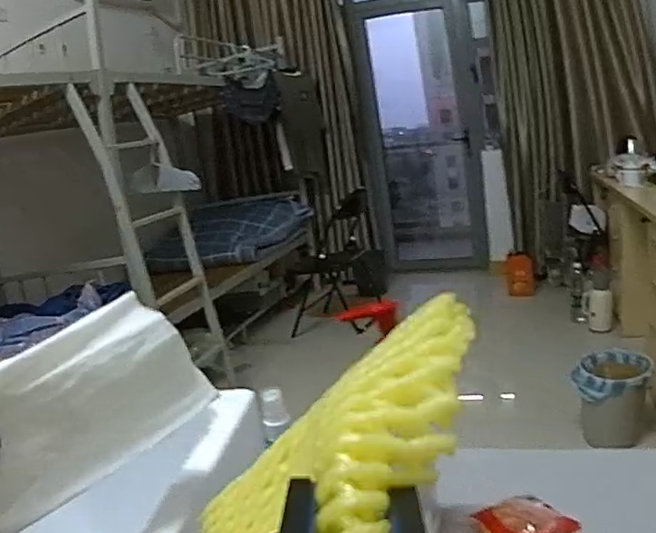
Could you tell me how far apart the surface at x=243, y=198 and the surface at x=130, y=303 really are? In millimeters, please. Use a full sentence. Measured in 3D, the distance from the surface at x=243, y=198 to the surface at x=130, y=303 is 4002 millimeters.
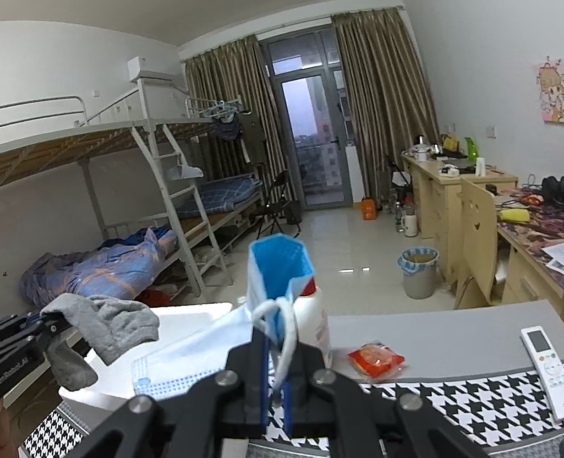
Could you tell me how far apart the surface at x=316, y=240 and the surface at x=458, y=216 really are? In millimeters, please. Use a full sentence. Measured in 3D, the distance from the surface at x=316, y=240 to the surface at x=458, y=216 is 1669 millimeters.
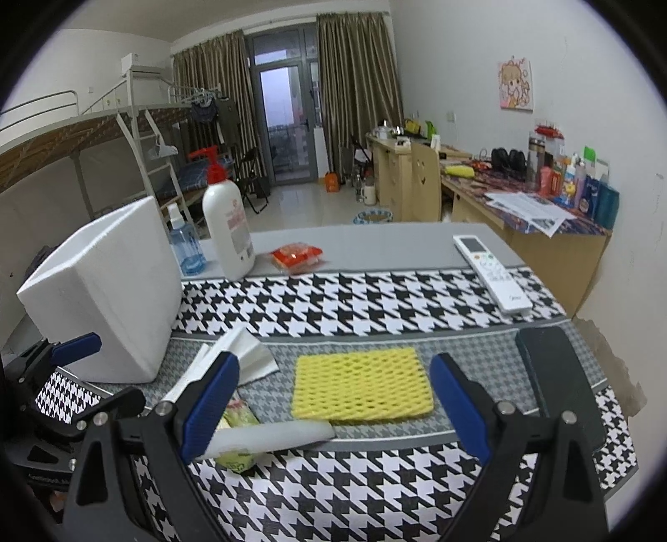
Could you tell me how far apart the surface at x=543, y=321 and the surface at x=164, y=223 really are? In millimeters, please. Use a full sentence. Measured in 3D, the distance from the surface at x=543, y=321 to the surface at x=164, y=223 is 2094 millimeters.
